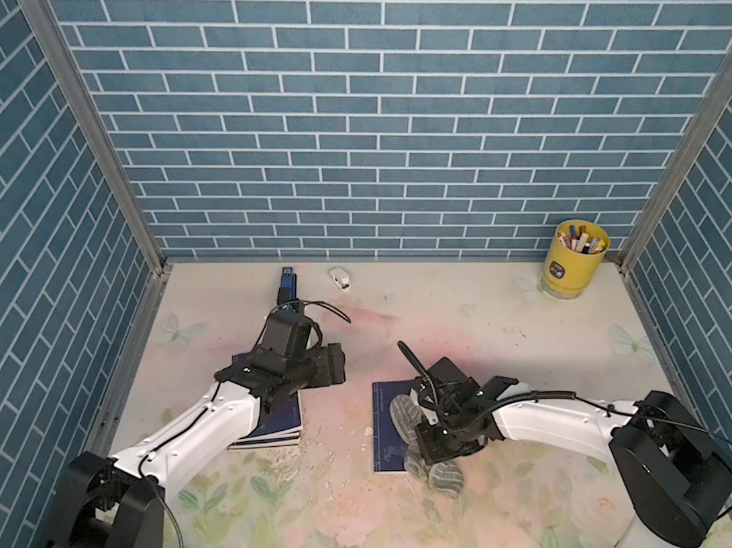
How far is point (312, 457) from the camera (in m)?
0.913
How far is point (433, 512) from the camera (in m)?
0.852
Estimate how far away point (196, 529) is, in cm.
83.3
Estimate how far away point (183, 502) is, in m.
0.862
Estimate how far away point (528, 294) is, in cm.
117.6
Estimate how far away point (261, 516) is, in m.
0.845
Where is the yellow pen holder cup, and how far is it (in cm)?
(573, 264), 108.7 cm
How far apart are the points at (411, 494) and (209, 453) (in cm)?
44.9
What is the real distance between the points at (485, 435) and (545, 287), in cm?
59.7
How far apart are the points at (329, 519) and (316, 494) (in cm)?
4.9
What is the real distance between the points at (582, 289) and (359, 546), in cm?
74.6
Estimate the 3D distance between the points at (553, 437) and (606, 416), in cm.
7.4
